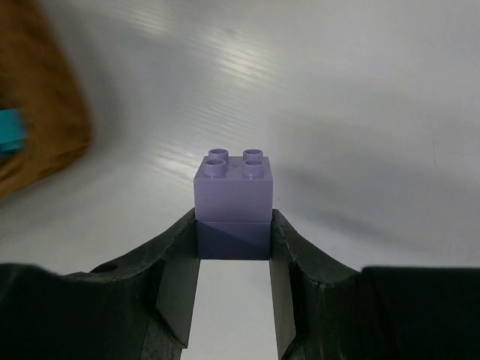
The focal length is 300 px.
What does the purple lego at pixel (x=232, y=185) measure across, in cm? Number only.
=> 3.2
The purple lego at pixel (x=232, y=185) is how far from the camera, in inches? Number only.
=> 4.7
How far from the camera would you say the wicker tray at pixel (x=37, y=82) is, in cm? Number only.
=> 20.2
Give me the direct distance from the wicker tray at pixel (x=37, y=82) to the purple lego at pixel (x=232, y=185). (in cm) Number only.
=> 17.6
